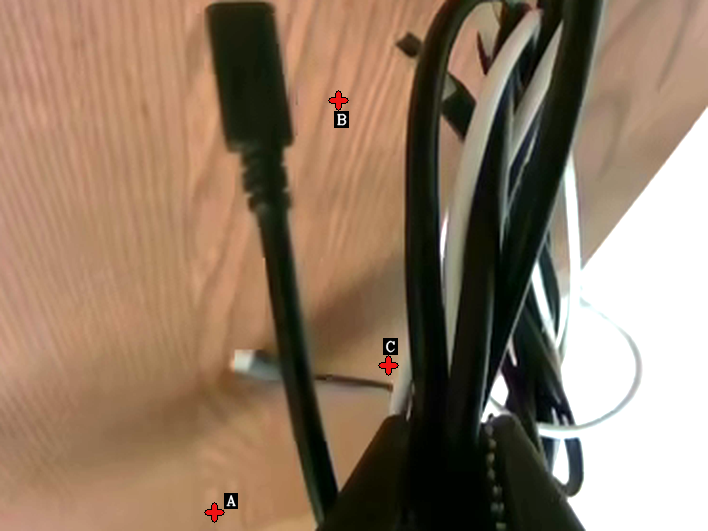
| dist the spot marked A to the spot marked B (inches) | 25.6 |
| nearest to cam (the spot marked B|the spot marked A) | spot marked B |
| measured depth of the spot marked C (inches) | 23.7 |
